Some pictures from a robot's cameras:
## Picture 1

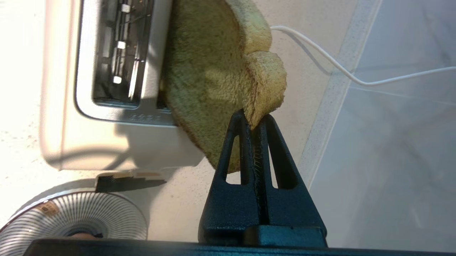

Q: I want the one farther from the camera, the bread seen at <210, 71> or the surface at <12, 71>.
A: The surface at <12, 71>.
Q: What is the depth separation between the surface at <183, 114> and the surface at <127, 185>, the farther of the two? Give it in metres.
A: Approximately 0.026 m.
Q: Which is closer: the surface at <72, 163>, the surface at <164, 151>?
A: The surface at <72, 163>.
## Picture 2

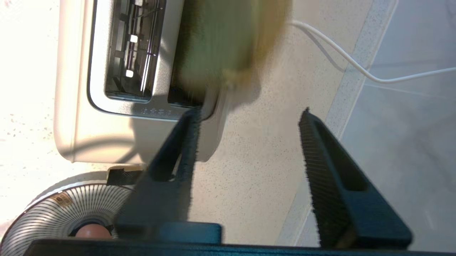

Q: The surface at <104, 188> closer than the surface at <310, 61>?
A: Yes.
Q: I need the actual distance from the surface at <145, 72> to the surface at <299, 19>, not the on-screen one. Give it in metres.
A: Approximately 0.343 m.
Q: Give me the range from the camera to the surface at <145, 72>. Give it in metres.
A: Approximately 0.161 m.
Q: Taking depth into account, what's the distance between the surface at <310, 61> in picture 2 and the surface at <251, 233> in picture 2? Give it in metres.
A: Approximately 0.409 m.
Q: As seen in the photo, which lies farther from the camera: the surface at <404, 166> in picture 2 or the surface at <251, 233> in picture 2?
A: The surface at <251, 233> in picture 2.
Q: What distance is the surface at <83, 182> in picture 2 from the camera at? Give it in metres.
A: Approximately 0.298 m.
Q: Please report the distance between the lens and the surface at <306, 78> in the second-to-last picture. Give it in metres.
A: Approximately 0.490 m.
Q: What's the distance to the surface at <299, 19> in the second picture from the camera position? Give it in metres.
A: Approximately 0.407 m.
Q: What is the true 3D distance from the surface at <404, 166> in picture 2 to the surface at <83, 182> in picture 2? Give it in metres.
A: Approximately 0.524 m.
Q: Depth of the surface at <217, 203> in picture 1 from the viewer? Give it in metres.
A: Approximately 0.076 m.
